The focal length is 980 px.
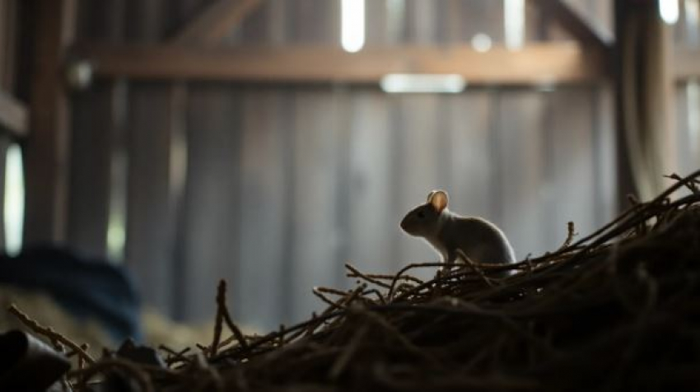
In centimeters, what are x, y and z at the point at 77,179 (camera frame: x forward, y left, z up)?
(417, 116, 7)

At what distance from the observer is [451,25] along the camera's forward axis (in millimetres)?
4137

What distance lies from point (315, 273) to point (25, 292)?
3.85 feet

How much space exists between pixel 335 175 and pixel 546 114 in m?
0.91

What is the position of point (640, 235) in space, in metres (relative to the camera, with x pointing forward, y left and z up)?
(0.91, -0.27, -0.04)

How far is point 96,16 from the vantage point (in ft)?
13.9

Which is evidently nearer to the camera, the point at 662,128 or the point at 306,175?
the point at 662,128

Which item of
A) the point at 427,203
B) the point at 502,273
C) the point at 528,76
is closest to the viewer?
the point at 502,273

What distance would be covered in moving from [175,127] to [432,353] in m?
3.55

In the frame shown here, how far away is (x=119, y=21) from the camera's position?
4219mm

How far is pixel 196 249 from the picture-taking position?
4.12 meters

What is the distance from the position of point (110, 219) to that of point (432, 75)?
1.48 m

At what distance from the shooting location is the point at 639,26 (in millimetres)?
3428

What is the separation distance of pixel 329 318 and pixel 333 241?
3.21 meters

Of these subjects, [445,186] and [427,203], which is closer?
[427,203]

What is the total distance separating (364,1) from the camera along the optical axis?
420 centimetres

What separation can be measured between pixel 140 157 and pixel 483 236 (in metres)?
3.10

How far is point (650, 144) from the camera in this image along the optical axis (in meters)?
3.37

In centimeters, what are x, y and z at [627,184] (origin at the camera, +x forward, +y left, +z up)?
(340, -96, 4)

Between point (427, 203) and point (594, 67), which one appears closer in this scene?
point (427, 203)

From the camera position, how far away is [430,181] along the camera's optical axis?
161 inches

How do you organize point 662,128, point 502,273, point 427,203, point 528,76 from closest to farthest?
point 502,273 < point 427,203 < point 662,128 < point 528,76

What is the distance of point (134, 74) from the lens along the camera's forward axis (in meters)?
4.05
